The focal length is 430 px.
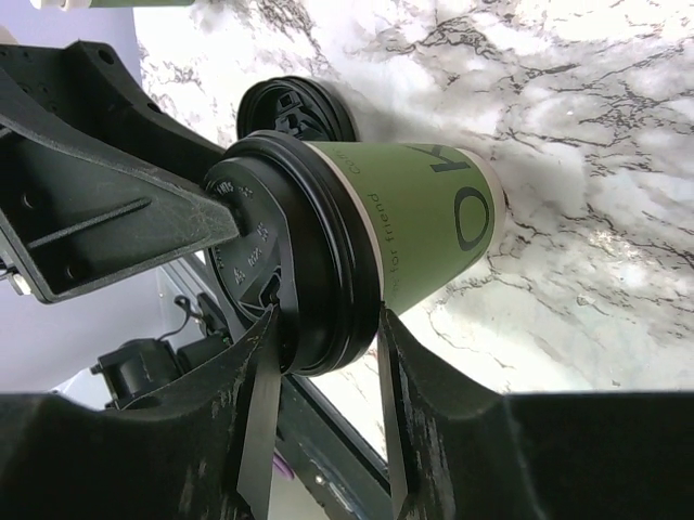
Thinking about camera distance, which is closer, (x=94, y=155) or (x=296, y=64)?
(x=94, y=155)

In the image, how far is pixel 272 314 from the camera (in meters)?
0.14

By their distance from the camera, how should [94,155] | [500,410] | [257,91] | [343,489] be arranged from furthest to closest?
[343,489], [257,91], [94,155], [500,410]

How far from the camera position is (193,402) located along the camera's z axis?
0.07m

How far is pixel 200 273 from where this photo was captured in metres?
0.57

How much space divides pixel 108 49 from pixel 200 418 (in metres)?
0.22

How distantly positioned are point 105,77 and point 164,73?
1.093ft

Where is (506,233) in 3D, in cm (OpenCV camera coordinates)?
(7.7, -1.4, 20.8)

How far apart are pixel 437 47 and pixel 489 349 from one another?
0.527 ft

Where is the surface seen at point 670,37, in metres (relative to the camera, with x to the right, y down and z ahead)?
(0.108, -0.076, 0.142)

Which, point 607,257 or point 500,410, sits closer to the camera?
point 500,410

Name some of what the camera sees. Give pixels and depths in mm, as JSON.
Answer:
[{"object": "lid", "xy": [293, 271], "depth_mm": 128}, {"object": "cup", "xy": [428, 217], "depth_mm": 158}]

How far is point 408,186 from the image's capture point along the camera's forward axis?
0.15m

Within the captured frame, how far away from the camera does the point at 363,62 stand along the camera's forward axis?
0.814ft

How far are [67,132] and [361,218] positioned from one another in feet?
0.37

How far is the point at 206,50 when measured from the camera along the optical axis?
391mm

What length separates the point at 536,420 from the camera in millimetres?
33

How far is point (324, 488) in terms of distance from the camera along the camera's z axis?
0.44m
